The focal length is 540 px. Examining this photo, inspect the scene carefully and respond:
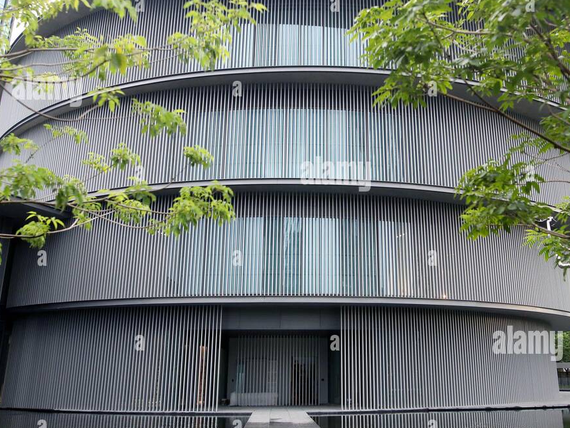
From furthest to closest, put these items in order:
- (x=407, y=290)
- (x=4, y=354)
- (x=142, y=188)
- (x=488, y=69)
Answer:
(x=4, y=354) → (x=407, y=290) → (x=142, y=188) → (x=488, y=69)

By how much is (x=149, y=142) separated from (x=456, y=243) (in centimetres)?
1122

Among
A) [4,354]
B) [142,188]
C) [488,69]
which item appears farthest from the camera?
[4,354]

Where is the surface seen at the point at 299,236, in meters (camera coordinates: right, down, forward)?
(0.50, 0.75, 17.92)

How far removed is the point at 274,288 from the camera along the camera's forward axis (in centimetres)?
1745

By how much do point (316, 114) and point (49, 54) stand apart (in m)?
12.8

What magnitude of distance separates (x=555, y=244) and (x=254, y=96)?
13.6 metres

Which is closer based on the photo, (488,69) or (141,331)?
(488,69)

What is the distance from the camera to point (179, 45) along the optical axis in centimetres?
729

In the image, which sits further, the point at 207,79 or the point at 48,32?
the point at 48,32

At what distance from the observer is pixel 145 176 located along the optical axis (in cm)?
1911

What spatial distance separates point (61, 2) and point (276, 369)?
51.4ft

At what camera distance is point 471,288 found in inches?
706

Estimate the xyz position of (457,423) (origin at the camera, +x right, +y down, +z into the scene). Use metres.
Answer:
(4.42, 5.36, 13.62)

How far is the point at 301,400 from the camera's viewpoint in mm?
19980

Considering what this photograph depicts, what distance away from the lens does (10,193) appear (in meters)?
6.61

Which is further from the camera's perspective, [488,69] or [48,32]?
[48,32]

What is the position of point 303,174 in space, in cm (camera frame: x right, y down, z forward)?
(64, -130, 1808)

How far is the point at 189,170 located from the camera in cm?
1864

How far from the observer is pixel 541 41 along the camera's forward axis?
561 cm

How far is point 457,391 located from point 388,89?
46.4ft

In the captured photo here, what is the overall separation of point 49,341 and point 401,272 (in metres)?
12.9

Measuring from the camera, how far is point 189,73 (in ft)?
62.2
